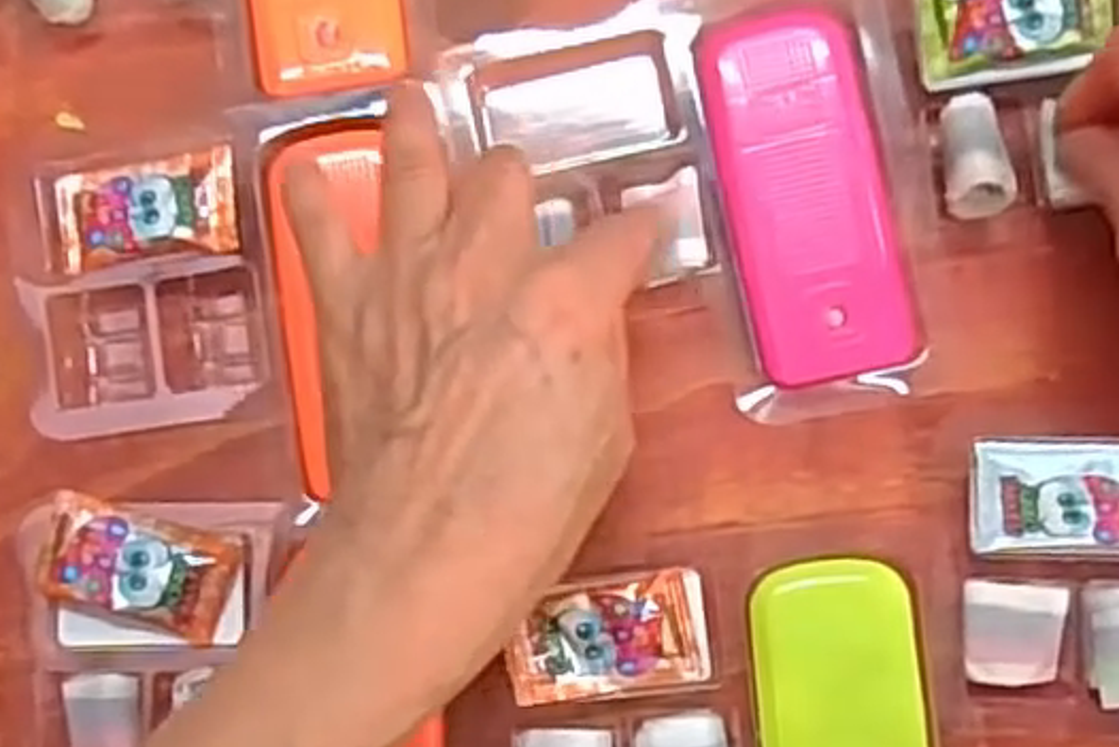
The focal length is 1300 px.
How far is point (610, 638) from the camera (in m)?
0.344
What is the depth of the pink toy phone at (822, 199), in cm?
37.0
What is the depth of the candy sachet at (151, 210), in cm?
37.2
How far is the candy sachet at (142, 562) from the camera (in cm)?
35.8
